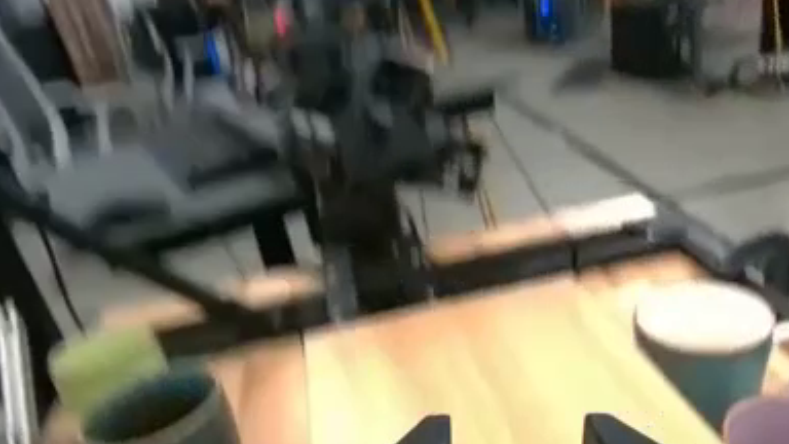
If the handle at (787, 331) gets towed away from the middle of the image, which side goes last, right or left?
Left.
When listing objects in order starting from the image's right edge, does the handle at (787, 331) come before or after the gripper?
Before.
